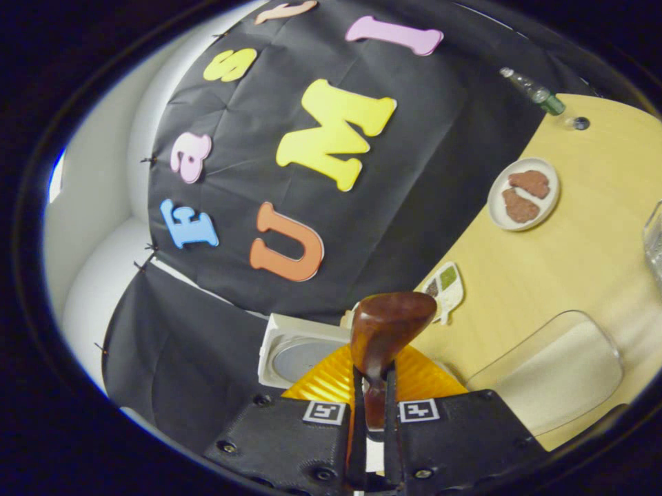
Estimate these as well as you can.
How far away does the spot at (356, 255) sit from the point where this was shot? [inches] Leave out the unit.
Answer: 31.9
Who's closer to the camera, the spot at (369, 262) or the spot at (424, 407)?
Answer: spot at (424, 407)
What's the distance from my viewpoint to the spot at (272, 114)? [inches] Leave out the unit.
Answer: 24.6
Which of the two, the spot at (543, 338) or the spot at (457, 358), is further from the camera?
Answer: spot at (457, 358)
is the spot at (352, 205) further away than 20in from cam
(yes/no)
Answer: Yes.
